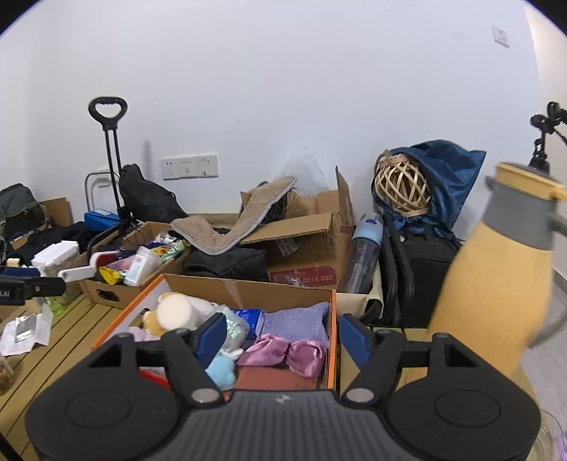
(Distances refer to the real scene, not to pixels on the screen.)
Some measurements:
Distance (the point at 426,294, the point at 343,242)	0.248 m
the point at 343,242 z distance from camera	0.600 m
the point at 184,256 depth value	0.592 m
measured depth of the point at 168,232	0.717 m
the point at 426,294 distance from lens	0.575 m
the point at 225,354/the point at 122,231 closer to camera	The point at 225,354
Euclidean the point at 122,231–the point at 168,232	0.197 m
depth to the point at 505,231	0.176 m
